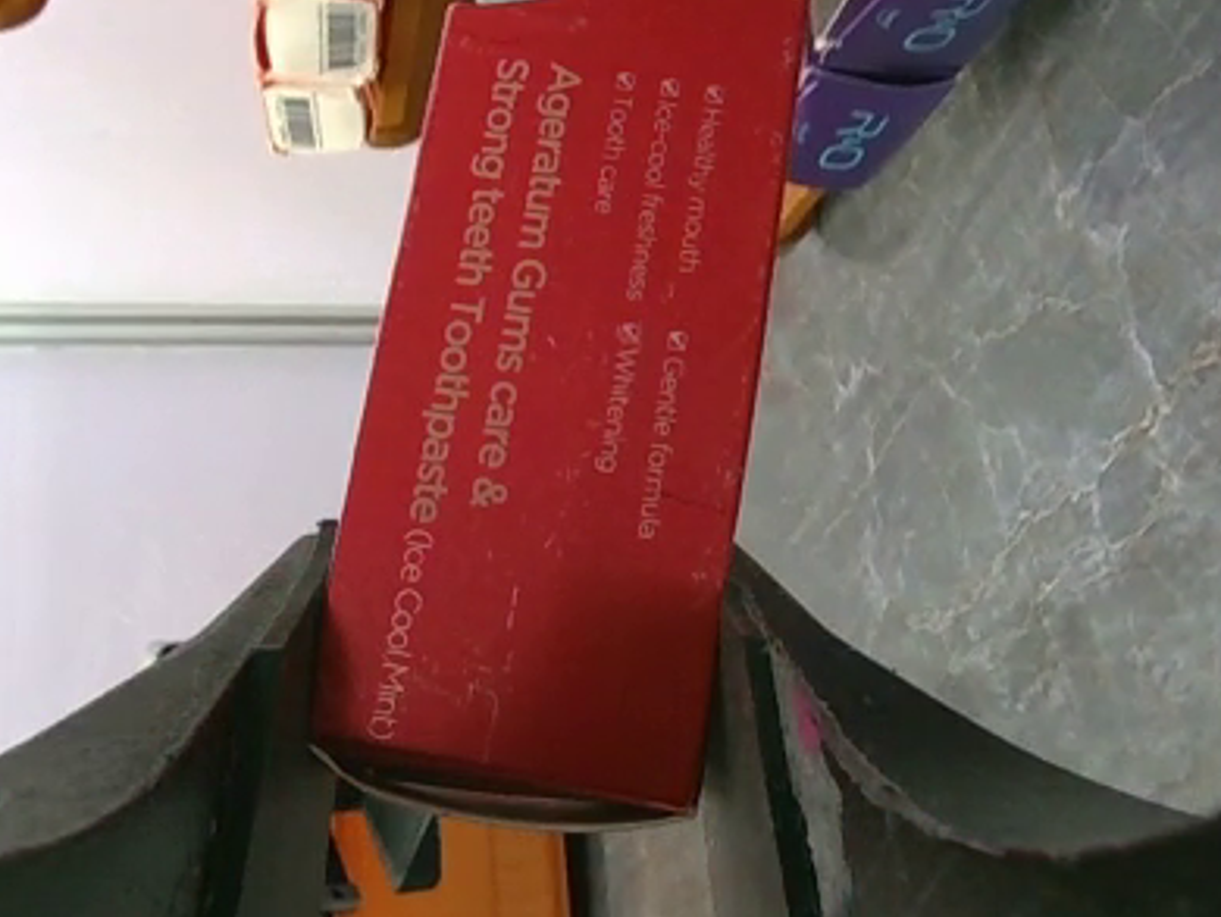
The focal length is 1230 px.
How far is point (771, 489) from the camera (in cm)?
48.8
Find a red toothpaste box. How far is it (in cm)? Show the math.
Pixel: (536, 524)
Endpoints: (415, 189), (775, 241)
Size in pixels = sqrt((775 - 415)**2 + (241 - 189)**2) = 364 px
True size ~ 3.9 cm
Distance from the camera = focal length * true size / size in pixels = 1230 * 3.9 / 364 = 13.2 cm
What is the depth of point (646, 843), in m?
0.66
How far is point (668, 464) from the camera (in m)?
0.12
